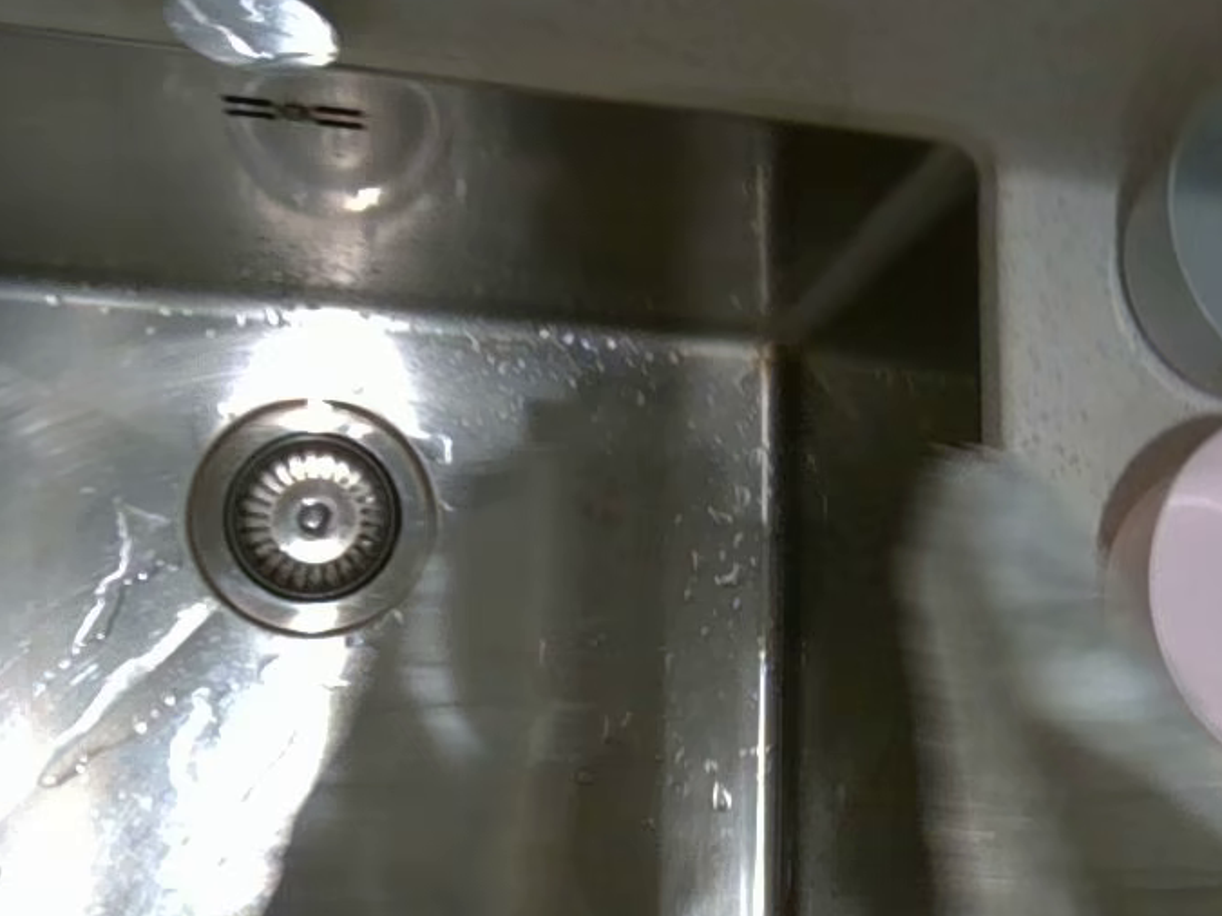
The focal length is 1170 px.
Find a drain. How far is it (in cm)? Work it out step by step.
Pixel: (308, 516)
Edges: (311, 402), (311, 634)
Apparent span = 634 - 402 = 232 px
Actual span ≈ 11.8 cm
Depth = focal length · actual span / apparent span = 1170 · 11.8 / 232 = 59.5 cm
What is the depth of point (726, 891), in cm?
58.3
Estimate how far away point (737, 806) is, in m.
0.590
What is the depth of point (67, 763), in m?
0.551
